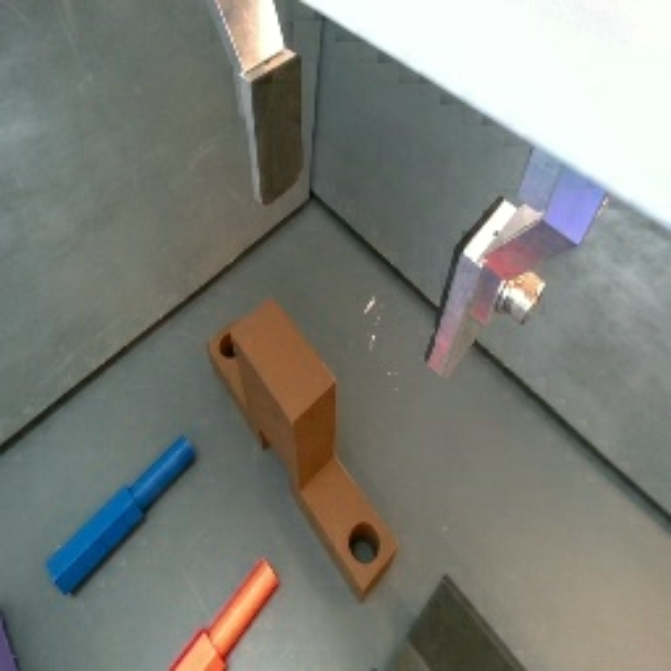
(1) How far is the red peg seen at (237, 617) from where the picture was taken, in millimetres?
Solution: 243 millimetres
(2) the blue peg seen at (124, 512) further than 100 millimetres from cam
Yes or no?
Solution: yes
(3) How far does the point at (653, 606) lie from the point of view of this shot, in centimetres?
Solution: 26.2 centimetres
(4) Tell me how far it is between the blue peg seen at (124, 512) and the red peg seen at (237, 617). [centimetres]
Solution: 9.3 centimetres
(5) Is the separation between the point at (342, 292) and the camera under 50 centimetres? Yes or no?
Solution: yes
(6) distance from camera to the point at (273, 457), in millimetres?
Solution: 309 millimetres
